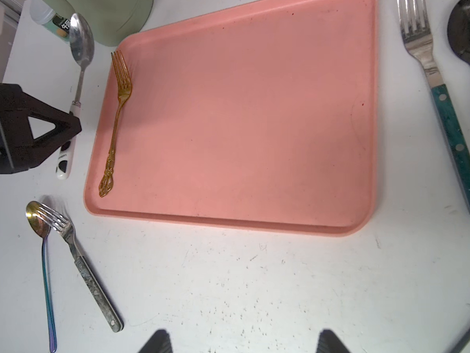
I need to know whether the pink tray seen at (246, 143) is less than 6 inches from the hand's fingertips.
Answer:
No
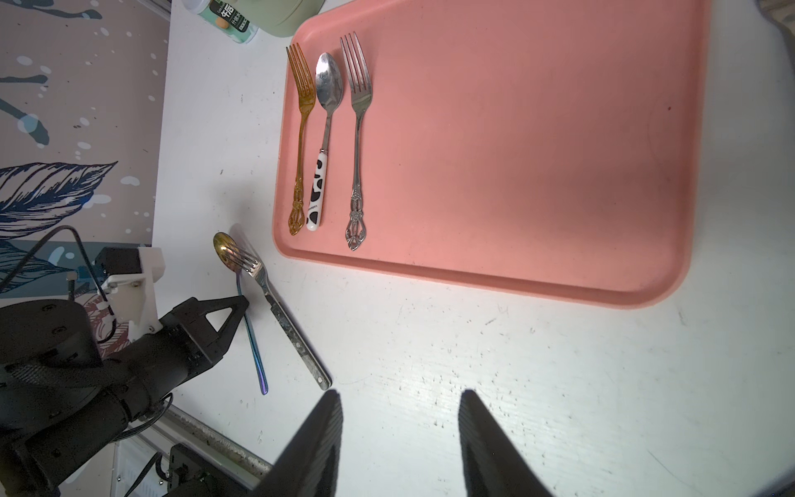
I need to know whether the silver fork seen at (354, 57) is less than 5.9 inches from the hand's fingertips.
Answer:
No
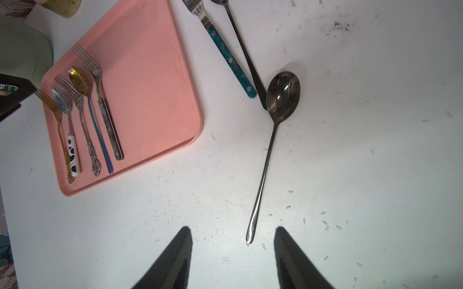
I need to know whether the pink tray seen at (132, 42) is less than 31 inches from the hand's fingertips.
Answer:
Yes
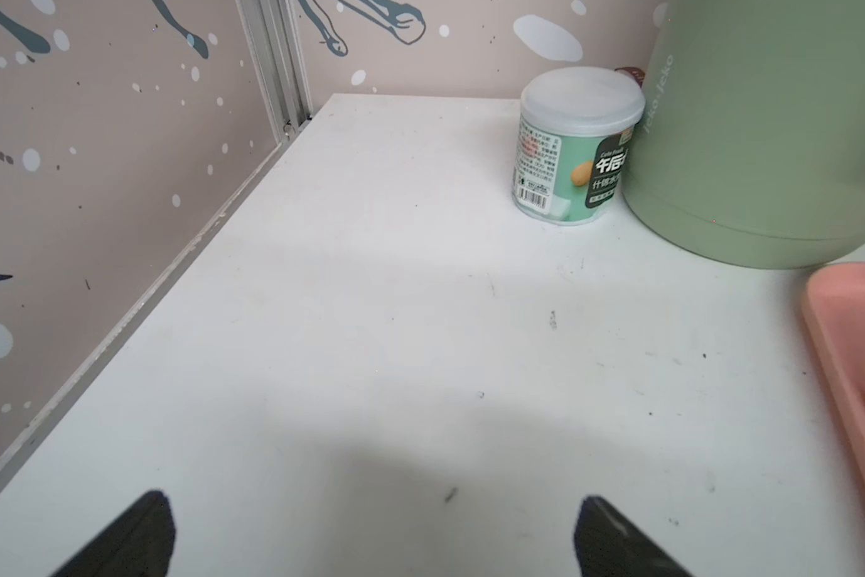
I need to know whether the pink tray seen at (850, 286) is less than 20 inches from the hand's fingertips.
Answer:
Yes
